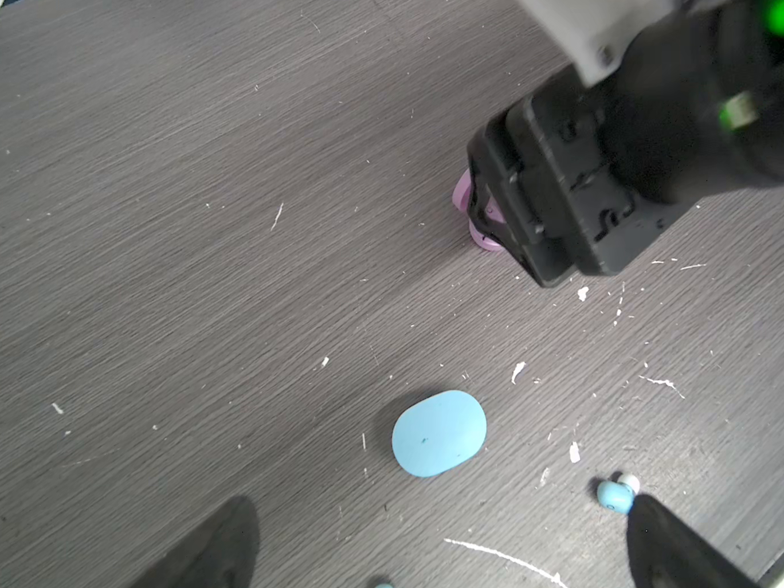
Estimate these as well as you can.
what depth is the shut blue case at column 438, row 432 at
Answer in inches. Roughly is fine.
9

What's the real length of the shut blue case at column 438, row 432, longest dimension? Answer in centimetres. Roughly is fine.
6

